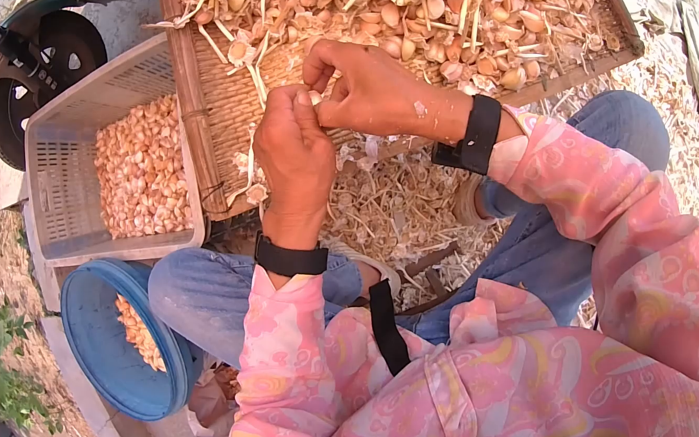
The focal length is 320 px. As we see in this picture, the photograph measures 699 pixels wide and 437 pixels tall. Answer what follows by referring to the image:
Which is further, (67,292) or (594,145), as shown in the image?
(67,292)

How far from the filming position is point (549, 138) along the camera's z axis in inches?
7.91

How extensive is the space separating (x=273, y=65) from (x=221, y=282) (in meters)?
0.30

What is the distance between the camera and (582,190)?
0.20 metres

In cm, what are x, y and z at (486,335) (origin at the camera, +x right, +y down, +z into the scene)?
(14.2, 12.2, 29.7)

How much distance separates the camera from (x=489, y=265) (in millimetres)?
357

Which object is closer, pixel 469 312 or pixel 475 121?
pixel 475 121

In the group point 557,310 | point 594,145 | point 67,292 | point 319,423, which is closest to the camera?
point 594,145

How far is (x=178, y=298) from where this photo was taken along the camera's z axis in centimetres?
36.8

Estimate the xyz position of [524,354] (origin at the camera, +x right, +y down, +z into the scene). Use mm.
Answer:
(139, 108, 210)

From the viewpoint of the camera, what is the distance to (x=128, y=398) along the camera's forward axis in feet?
1.61

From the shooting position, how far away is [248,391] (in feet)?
0.84

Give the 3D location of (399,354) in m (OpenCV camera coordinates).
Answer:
(0.055, 0.149, 0.327)

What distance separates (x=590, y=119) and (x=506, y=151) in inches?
6.01

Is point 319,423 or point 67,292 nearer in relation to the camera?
point 319,423

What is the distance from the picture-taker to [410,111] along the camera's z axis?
0.733 feet

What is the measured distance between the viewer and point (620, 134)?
214mm

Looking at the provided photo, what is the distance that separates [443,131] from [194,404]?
752 millimetres

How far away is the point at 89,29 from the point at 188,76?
0.71 metres

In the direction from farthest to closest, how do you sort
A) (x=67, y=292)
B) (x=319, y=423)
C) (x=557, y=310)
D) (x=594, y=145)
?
(x=67, y=292)
(x=557, y=310)
(x=319, y=423)
(x=594, y=145)

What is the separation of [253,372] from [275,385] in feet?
0.08

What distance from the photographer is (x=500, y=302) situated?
1.057ft

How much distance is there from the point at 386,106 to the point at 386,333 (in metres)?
0.26
